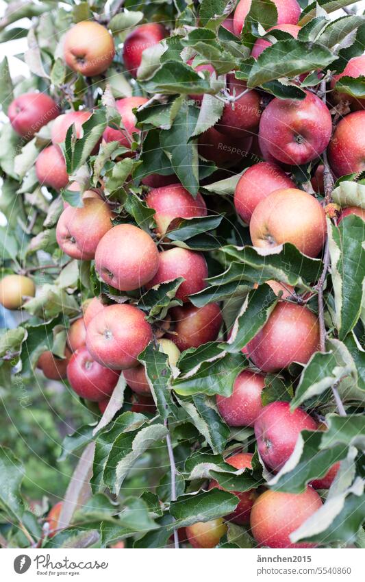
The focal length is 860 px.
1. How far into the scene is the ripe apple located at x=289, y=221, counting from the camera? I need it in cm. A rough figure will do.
Its depth is about 86 centimetres.
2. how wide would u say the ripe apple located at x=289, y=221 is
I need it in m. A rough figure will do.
Close to 0.08 metres.
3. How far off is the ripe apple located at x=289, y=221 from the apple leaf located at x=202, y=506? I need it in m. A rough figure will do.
Best guess: 0.30 metres.
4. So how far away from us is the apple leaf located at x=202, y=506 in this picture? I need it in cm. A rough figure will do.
Somewhere near 86 centimetres.
